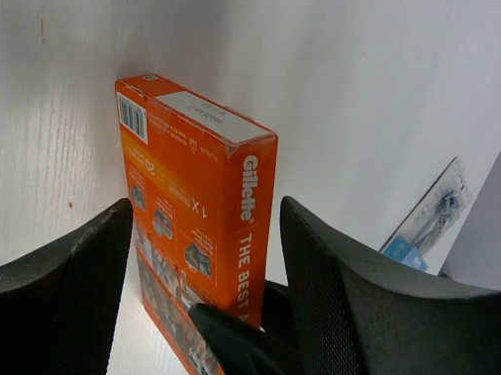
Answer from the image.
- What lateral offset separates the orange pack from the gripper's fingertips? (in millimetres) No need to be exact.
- Left: 1 mm
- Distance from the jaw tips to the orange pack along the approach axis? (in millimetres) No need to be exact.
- Approximately 11 mm
